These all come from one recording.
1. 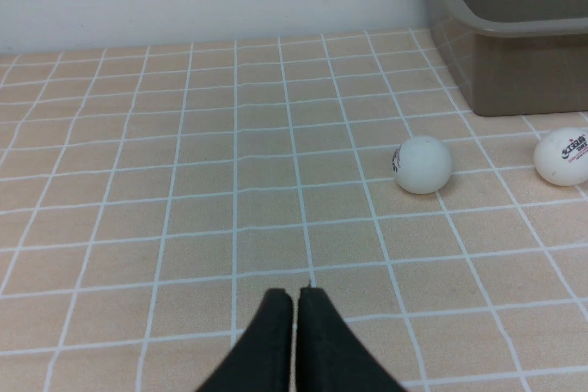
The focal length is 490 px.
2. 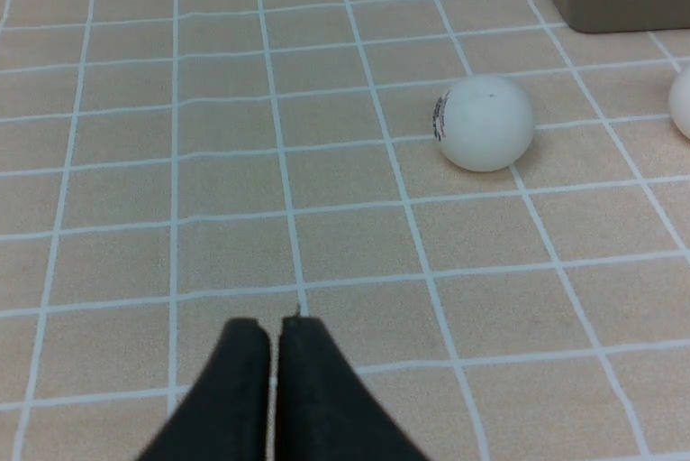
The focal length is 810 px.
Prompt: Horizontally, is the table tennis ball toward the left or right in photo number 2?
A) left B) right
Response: B

